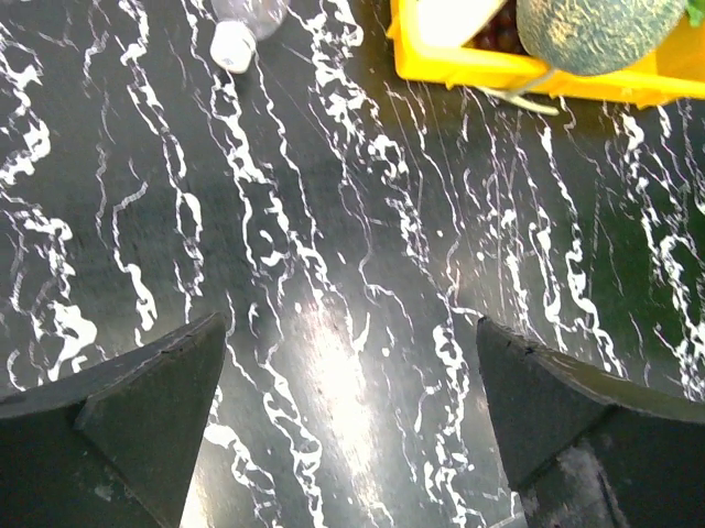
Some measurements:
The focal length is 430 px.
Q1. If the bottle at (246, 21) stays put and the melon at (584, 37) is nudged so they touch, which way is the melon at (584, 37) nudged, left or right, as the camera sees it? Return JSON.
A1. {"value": "left"}

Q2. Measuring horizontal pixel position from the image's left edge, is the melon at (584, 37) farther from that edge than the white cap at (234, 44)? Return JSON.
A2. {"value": "yes"}

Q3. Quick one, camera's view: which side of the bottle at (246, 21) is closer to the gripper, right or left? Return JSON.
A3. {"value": "right"}

